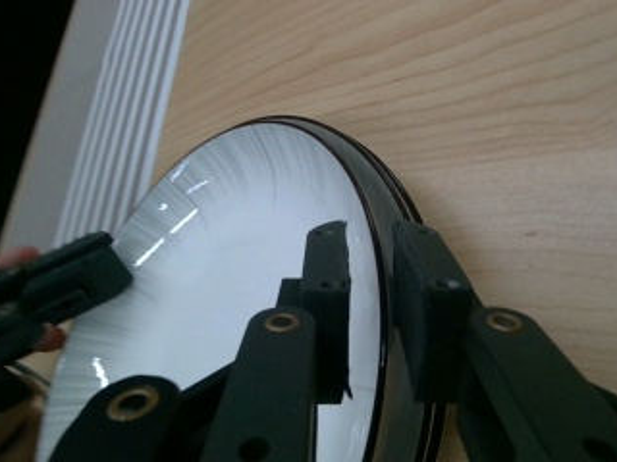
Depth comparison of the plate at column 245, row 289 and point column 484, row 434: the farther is the plate at column 245, row 289.
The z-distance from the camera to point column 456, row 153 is 15cm.
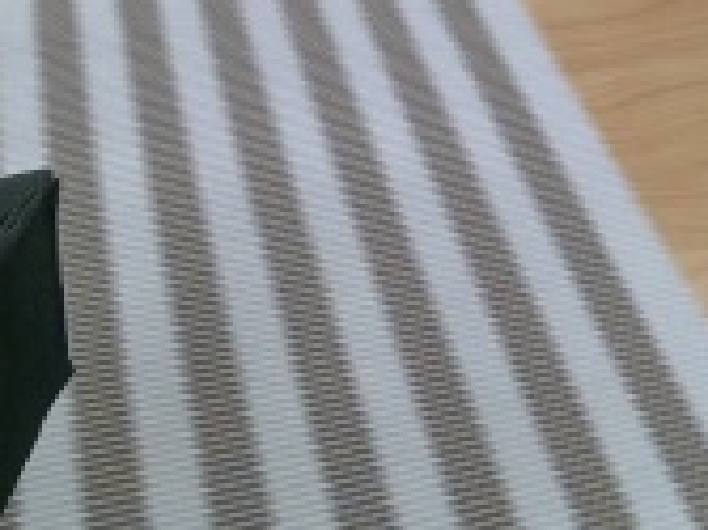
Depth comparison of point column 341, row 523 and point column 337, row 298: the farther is point column 337, row 298.
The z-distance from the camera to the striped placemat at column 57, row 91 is 23cm.
